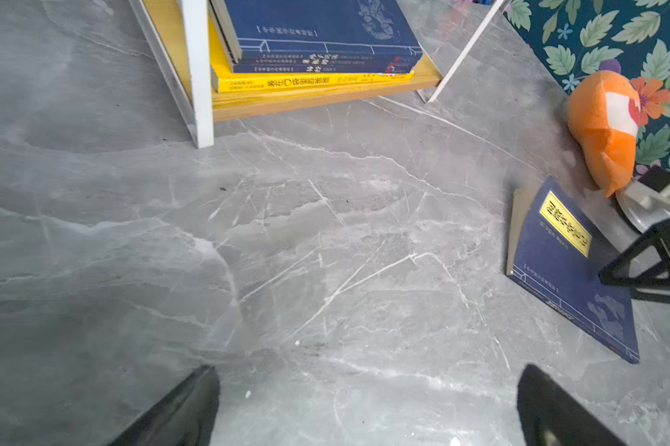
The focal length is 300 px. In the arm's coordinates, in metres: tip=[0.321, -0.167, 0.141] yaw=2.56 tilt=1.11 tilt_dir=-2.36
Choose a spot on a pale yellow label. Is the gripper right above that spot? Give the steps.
Pale yellow label: at (553, 210)
Going straight down, the gripper lands at: (287, 411)
Gap right in the image ≈ 0.282 m
Gap up in the image ≈ 0.192 m
Image right, in the arm's axes = (cos(yaw), sin(yaw)) = (cos(2.56), sin(2.56)) = (-0.836, 0.549)
Image up, in the arm's axes = (-sin(yaw), cos(yaw)) = (-0.549, -0.836)
Move = gap right × image right + gap up × image up = 0.282 × (-0.836, 0.549) + 0.192 × (-0.549, -0.836) = (-0.341, -0.006) m
New position = tip + move = (0.321, -0.167) + (-0.341, -0.006) = (-0.020, -0.173) m
Distance to move = √((-0.341)² + (-0.006)²) = 0.341 m
Lined up (within 0.02 m)? 0.341 ≥ 0.02, so no
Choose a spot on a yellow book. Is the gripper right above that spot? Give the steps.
Yellow book: at (228, 82)
Going straight down, the gripper lands at: (287, 411)
Gap right in the image ≈ -0.082 m
Gap up in the image ≈ 0.192 m
Image right, in the arm's axes = (cos(yaw), sin(yaw)) = (cos(2.56), sin(2.56)) = (-0.836, 0.549)
Image up, in the arm's axes = (-sin(yaw), cos(yaw)) = (-0.549, -0.836)
Move = gap right × image right + gap up × image up = -0.082 × (-0.836, 0.549) + 0.192 × (-0.549, -0.836) = (-0.037, -0.206) m
New position = tip + move = (0.321, -0.167) + (-0.037, -0.206) = (0.284, -0.373) m
Distance to move = √((-0.037)² + (-0.206)²) = 0.209 m
Lined up (within 0.02 m)? 0.209 ≥ 0.02, so no
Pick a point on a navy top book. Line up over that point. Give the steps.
Navy top book: at (559, 248)
Going straight down, the gripper lands at: (287, 411)
Gap right in the image ≈ 0.291 m
Gap up in the image ≈ 0.153 m
Image right, in the arm's axes = (cos(yaw), sin(yaw)) = (cos(2.56), sin(2.56)) = (-0.836, 0.549)
Image up, in the arm's axes = (-sin(yaw), cos(yaw)) = (-0.549, -0.836)
Move = gap right × image right + gap up × image up = 0.291 × (-0.836, 0.549) + 0.153 × (-0.549, -0.836) = (-0.327, 0.032) m
New position = tip + move = (0.321, -0.167) + (-0.327, 0.032) = (-0.006, -0.135) m
Distance to move = √((-0.327)² + 0.032²) = 0.329 m
Lined up to begin with (within 0.02 m)? 0.329 ≥ 0.02, so no
